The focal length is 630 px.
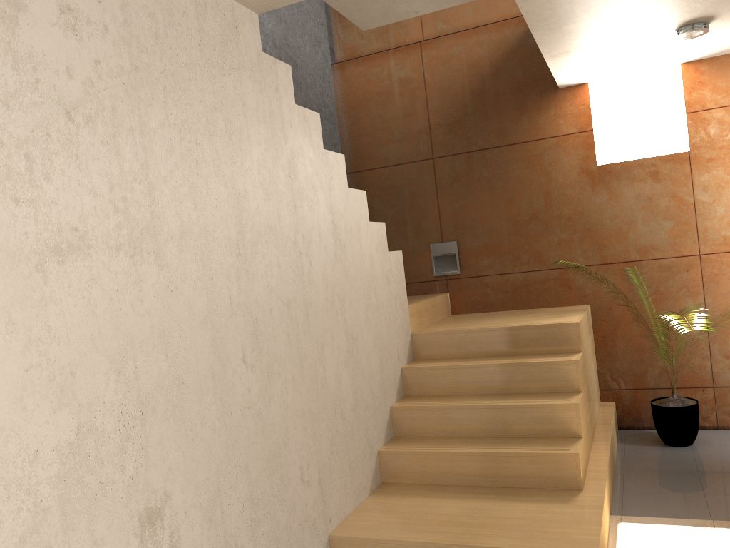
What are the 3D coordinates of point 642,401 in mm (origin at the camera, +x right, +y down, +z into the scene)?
(1993, 913, 4537)

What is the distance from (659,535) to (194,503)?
2.11m

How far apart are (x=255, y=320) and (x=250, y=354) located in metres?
0.14

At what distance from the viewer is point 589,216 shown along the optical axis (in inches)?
181

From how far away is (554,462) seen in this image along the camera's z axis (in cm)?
308

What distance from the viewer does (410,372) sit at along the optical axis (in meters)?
3.88

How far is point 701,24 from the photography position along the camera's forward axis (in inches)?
139

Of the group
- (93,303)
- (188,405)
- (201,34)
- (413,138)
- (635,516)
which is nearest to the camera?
(93,303)

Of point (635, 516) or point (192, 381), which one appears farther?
point (635, 516)

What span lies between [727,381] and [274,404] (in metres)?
3.36

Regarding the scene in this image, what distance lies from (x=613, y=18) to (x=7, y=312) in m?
3.13

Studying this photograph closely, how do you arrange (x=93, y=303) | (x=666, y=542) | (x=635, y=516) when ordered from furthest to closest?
(x=635, y=516)
(x=666, y=542)
(x=93, y=303)

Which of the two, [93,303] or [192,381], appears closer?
[93,303]

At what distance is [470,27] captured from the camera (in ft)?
16.3

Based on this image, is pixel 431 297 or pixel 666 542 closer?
pixel 666 542

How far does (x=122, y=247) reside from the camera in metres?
1.88

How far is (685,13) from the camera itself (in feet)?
11.0

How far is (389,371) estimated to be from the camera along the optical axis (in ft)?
12.2

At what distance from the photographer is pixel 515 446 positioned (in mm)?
3254

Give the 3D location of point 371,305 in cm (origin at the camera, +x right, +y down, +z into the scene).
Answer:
(3, 18, 356)

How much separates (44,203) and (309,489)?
1669 millimetres

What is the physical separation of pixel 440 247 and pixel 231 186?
9.33ft

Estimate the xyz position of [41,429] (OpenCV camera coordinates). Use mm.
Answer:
(-803, 385, 1570)
